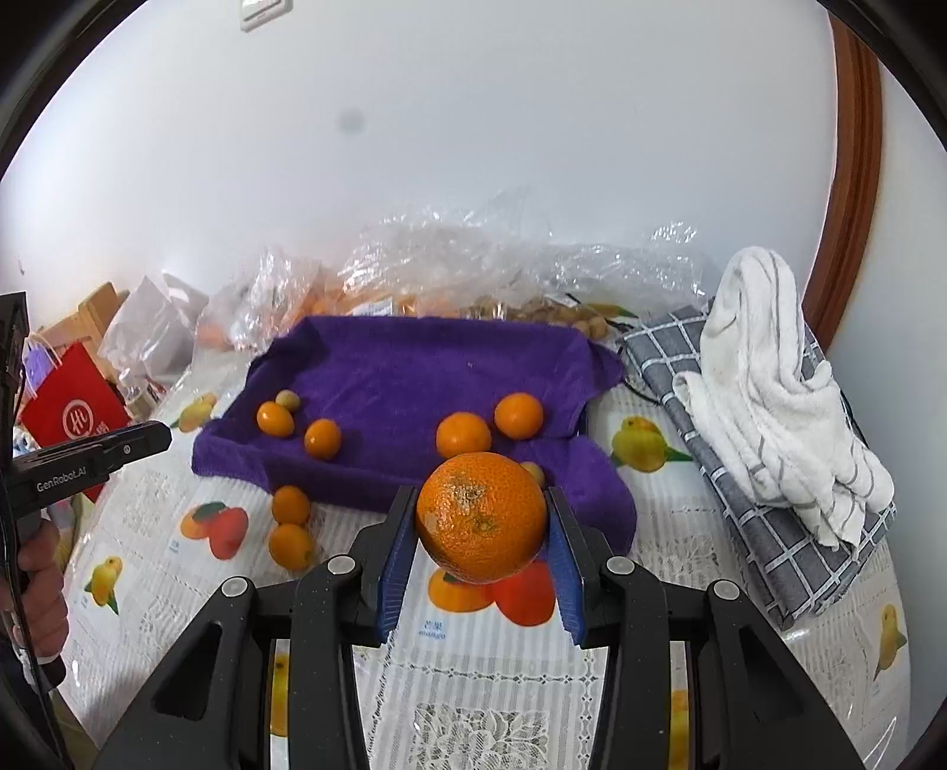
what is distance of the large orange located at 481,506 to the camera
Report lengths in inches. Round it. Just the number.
4
